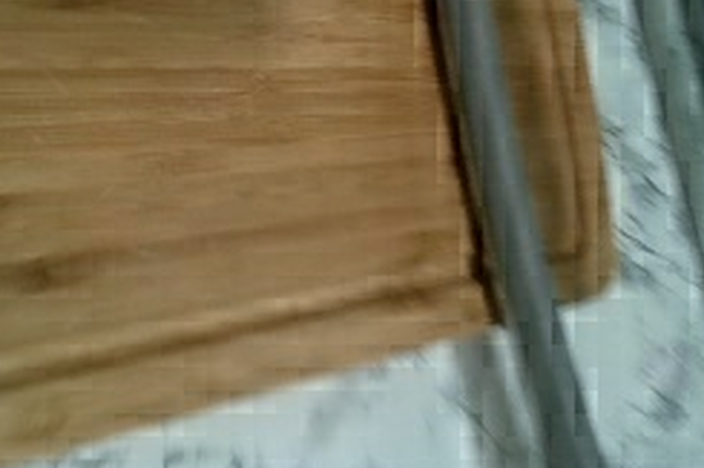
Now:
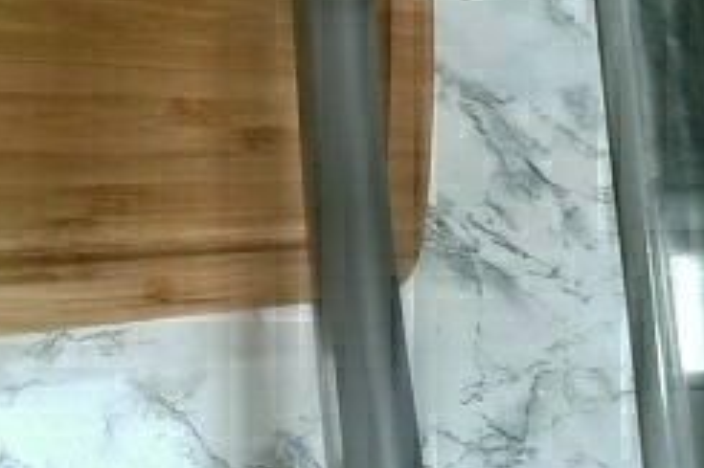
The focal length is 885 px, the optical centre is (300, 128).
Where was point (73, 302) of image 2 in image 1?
[423, 331]
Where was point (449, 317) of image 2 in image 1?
[620, 311]
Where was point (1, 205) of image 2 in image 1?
[367, 259]
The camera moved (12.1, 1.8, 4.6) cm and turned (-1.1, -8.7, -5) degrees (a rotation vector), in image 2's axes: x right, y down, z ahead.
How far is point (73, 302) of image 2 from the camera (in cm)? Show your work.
In image 1: (423, 331)
Lens distortion: small
With the camera's turn undone = (423, 331) rotated by (1.1, 8.7, 5) degrees = (545, 336)
Parallax in x = 545 − 73 = 472 px
Pixels from centre = 545 − 300 = 245 px
Depth = (focal length × move right − pixels from centre × move ahead) / parallax = (885 × 12.1 − 245 × 4.6) / 472 = (10708.5 − 1127) / 472 = 9581.5 / 472 = 20.3 cm
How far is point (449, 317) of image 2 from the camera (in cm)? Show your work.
In image 1: (620, 311)
Lens distortion: small
With the camera's turn undone = (620, 311) rotated by (1.1, 8.7, 5) degrees = (762, 340)
Parallax in x = 762 − 449 = 313 px
Pixels from centre = 762 − 300 = 462 px
Depth = (focal length × move right − pixels from centre × move ahead) / parallax = (885 × 12.1 − 462 × 4.6) / 313 = (10708.5 − 2125.2) / 313 = 8583.3 / 313 = 27.4 cm
